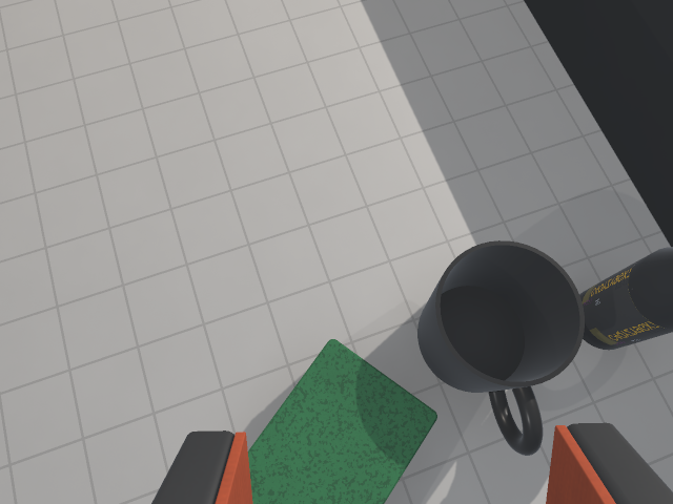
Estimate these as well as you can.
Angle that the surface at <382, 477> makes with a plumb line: 90°
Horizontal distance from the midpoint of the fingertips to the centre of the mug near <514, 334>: 10.7 cm
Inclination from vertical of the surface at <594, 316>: 0°
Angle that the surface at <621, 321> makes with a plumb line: 0°
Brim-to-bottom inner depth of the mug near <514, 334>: 7.4 cm
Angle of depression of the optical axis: 71°
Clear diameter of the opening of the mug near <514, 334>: 7.4 cm
